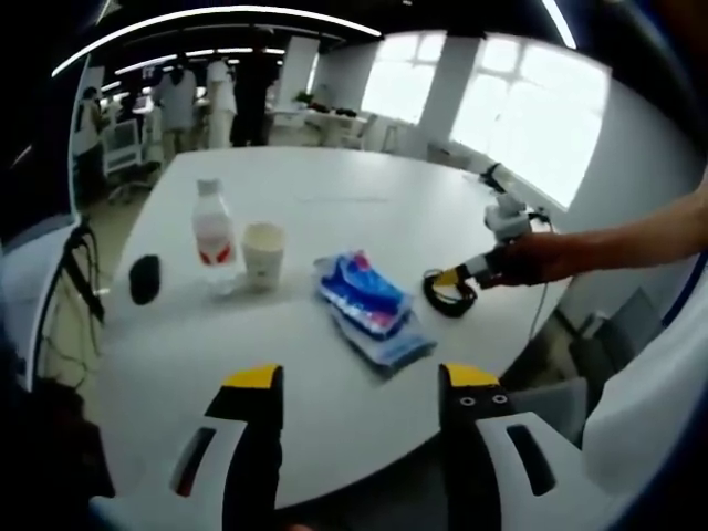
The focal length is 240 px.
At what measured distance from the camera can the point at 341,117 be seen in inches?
120.86

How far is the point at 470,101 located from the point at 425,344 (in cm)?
324.3

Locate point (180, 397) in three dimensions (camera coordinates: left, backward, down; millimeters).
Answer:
(211, -180, 155)

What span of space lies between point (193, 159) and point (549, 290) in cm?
138.9

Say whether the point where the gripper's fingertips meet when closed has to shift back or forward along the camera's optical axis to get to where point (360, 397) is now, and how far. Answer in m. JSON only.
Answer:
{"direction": "forward", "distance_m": 0.128}

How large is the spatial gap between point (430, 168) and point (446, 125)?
6.757 feet

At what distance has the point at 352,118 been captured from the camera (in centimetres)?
316.5

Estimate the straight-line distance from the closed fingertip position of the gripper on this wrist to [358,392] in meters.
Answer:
0.170

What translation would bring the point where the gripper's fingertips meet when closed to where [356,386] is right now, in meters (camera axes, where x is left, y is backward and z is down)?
(0.003, -0.139, 0.100)

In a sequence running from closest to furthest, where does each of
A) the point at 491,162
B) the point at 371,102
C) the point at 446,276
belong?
the point at 446,276 < the point at 491,162 < the point at 371,102

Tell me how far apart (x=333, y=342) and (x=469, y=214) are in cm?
79.7

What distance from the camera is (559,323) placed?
1754mm

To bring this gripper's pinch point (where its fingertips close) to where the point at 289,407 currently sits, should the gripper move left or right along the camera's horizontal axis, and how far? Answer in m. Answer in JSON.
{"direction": "left", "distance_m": 0.079}

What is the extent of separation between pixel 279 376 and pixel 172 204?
24.07 inches

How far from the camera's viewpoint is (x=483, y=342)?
0.363m

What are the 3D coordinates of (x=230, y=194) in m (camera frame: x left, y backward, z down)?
(0.350, -0.540, -0.191)

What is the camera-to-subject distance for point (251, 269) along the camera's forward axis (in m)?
0.312

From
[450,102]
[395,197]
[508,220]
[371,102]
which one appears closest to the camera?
[508,220]

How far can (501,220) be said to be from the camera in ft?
1.005

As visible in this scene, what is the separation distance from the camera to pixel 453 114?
8.373ft

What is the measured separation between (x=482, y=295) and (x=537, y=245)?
220 mm

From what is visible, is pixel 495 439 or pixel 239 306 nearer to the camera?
pixel 495 439

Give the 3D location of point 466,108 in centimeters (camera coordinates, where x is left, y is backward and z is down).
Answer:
(-137.8, -235.4, -205.0)

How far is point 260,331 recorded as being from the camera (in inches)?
11.31

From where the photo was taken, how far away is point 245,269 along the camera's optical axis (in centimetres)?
36.2

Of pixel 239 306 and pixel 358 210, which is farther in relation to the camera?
pixel 358 210

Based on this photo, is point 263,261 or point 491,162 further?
point 491,162
